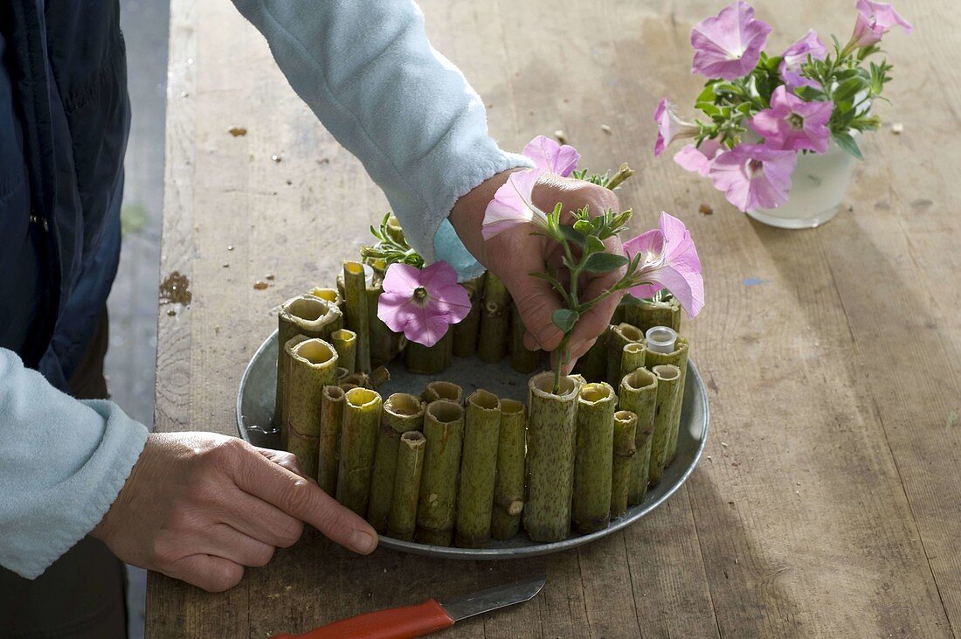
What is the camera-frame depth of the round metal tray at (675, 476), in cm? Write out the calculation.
Edges: (236, 422), (700, 458)
Actual span across the line of sight ≈ 29.1 cm
Apparent span = √((700 - 236)² + (458 - 422)²) = 465 px
Focal length ≈ 2670 px
Distance = focal length · actual span / apparent span = 2670 · 29.1 / 465 = 167.1 cm
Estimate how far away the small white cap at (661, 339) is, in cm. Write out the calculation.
Edges: (645, 338), (677, 338)
Actual span across the line of sight ≈ 2.0 cm
Apparent span = 677 - 645 = 32 px
Distance = focal length · actual span / apparent span = 2670 · 2.0 / 32 = 166.9 cm
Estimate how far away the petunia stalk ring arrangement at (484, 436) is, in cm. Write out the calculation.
Edges: (280, 311), (702, 308)
Actual span across the line of sight ≈ 25.3 cm
Apparent span = √((702 - 280)² + (311 - 308)²) = 422 px
Distance = focal length · actual span / apparent span = 2670 · 25.3 / 422 = 160.1 cm
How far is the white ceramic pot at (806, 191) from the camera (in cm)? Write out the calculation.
Edges: (846, 151), (777, 228)
Actual span across the line of sight ≈ 7.2 cm
Apparent span = √((846 - 777)² + (228 - 151)²) = 103 px
Distance = focal length · actual span / apparent span = 2670 · 7.2 / 103 = 186.6 cm
